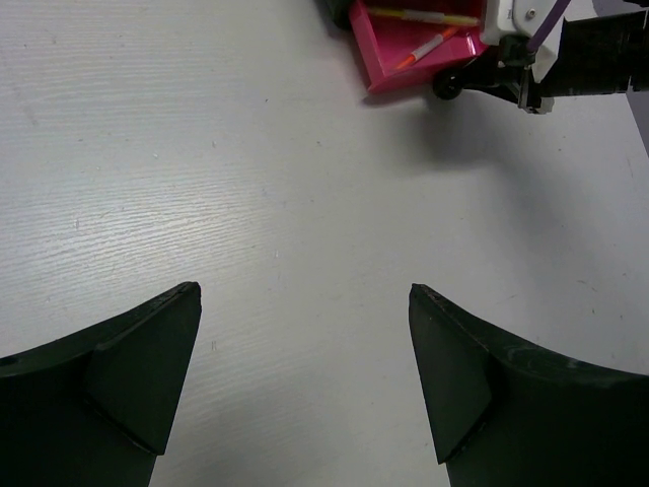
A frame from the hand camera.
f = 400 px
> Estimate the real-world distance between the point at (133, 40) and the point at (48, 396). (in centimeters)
30.7
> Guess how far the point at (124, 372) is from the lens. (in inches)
3.6
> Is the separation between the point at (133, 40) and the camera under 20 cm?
No
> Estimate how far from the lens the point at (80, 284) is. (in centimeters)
25.5
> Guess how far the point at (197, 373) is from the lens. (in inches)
10.8
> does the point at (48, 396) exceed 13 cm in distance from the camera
No
